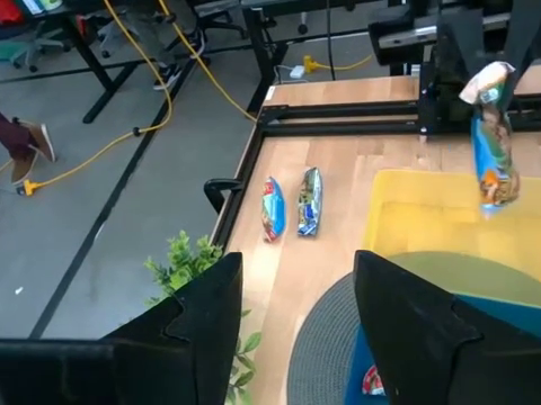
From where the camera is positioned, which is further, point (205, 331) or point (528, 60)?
point (528, 60)

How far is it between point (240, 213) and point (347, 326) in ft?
0.925

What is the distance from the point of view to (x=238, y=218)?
26.32 inches

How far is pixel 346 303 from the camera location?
518 millimetres

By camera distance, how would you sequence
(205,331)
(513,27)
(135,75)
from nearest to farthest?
(205,331)
(513,27)
(135,75)

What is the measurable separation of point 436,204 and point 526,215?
118 mm

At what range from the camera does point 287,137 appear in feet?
2.546

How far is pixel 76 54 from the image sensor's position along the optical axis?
3.734 m

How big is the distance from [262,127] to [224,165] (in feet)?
4.180

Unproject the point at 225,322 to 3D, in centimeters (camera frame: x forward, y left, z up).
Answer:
(8.0, 1.0, -2.7)

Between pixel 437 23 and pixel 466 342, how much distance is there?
0.312 m

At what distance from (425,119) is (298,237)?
1.042 feet

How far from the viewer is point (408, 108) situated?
0.718 meters

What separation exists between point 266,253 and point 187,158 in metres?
1.680

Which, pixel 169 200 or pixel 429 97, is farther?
pixel 169 200

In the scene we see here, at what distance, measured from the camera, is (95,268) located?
180.6 centimetres

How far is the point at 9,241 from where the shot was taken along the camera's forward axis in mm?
2114

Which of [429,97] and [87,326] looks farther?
[87,326]

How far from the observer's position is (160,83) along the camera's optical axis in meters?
2.819

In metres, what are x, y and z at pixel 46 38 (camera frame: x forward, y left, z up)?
(3.957, 2.506, 1.835)

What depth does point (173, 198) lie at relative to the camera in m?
1.983

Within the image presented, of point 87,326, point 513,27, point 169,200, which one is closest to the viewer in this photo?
point 513,27

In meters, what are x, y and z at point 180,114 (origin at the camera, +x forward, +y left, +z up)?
(2.509, 0.624, 0.613)
